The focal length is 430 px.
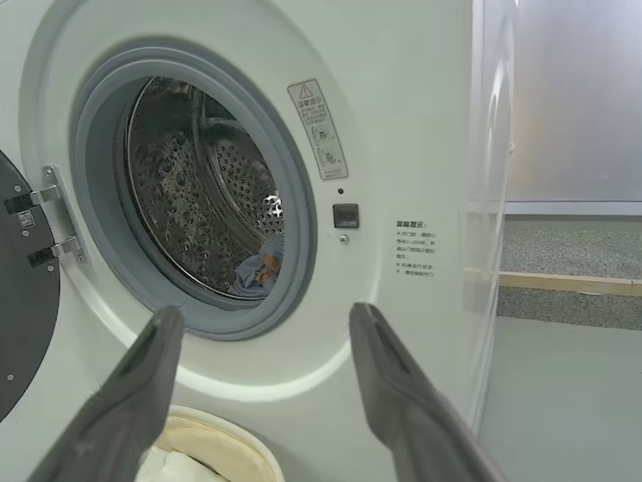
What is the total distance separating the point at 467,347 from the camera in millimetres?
390

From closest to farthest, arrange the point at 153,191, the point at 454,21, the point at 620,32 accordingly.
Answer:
the point at 454,21, the point at 153,191, the point at 620,32

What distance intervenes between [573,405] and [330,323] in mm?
611

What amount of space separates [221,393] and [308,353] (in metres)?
0.155

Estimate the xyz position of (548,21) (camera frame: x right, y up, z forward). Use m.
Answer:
(0.515, 0.500, 1.042)

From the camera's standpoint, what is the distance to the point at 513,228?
118.0 centimetres

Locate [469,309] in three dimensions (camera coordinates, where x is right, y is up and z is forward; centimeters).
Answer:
(12.5, -6.0, 38.1)

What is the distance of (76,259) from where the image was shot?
573mm

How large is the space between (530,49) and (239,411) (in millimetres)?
1051

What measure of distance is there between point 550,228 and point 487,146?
34.86 inches

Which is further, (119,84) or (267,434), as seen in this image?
(267,434)

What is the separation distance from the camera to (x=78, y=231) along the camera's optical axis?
0.548 m

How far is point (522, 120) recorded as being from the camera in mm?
1144

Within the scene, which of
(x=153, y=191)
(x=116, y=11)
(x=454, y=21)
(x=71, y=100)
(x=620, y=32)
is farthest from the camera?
(x=620, y=32)

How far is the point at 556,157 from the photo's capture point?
116.9cm

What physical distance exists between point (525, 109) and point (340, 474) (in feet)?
3.284

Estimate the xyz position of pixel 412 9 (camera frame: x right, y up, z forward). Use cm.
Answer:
(5.8, 15.1, 28.9)

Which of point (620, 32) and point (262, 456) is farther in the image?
point (620, 32)

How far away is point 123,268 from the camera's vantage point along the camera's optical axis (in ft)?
1.778

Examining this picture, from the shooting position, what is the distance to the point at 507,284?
103.1cm

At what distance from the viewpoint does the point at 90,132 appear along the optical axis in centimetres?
47.2

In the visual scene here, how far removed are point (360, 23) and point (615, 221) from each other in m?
1.078

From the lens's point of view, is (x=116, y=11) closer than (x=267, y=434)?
Yes
